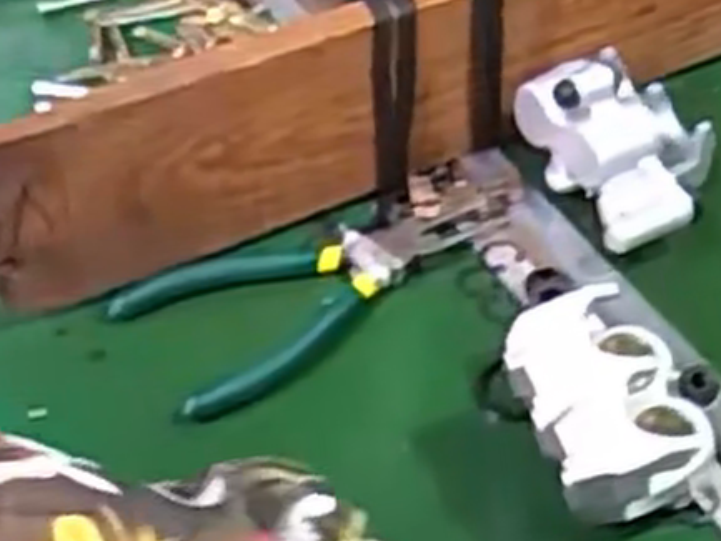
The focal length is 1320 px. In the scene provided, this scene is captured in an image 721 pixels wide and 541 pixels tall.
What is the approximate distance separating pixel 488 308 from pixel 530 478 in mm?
84

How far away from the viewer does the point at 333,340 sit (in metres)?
0.544

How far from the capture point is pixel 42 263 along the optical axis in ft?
1.732

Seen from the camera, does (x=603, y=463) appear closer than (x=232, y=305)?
Yes

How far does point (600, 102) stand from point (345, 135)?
0.111m

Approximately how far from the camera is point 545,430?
45.7 centimetres

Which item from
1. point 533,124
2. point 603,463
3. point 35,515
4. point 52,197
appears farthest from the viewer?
point 533,124

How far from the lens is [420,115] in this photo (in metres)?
0.587

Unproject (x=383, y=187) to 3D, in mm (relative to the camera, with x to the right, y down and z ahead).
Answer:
(11, -38, 610)

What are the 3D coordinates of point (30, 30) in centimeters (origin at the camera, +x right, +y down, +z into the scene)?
(-16.7, -12.4, 71.3)

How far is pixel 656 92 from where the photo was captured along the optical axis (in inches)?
23.32

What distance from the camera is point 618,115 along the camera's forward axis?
56.9cm

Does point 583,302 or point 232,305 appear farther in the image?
point 232,305

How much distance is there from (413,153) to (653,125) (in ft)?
0.357

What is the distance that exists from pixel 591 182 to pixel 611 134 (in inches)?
0.90

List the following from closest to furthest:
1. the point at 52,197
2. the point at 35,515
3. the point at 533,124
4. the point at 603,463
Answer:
the point at 35,515
the point at 603,463
the point at 52,197
the point at 533,124

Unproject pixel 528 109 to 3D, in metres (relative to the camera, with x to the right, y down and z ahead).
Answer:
(0.075, -0.072, 0.586)

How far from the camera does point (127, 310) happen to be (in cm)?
55.4

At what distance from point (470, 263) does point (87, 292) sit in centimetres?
15.7

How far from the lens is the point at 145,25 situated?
0.705m

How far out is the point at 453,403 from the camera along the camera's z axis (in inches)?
20.77

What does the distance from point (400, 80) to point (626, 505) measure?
219 millimetres
